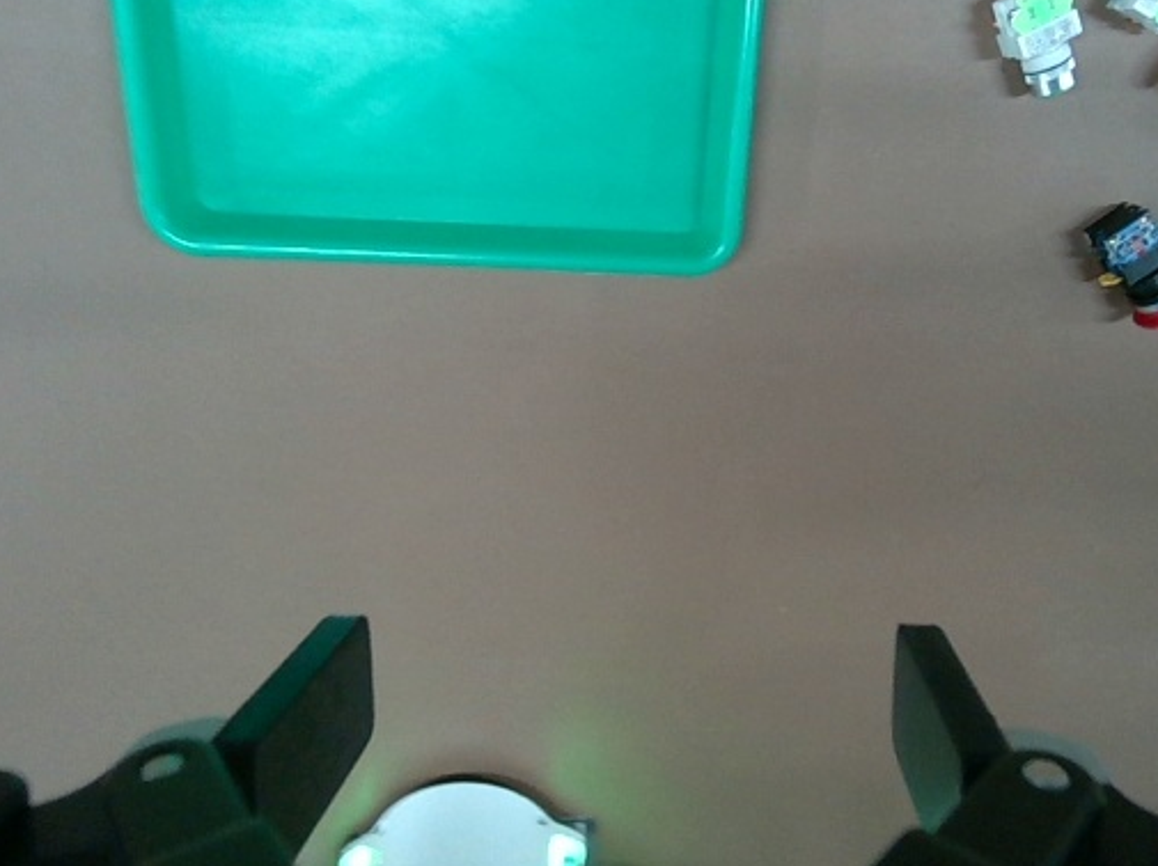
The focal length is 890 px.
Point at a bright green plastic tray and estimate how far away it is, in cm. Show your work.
Location: (432, 33)
Endpoints: (111, 13), (762, 32)
Size in pixels = √((762 − 111)² + (32 − 13)²) = 651 px
Real size ≈ 34.1 cm
Distance = focal length × real size / size in pixels = 890 × 34.1 / 651 = 46.6 cm
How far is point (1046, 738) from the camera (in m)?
0.735
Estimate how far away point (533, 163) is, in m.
0.524
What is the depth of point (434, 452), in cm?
58.4
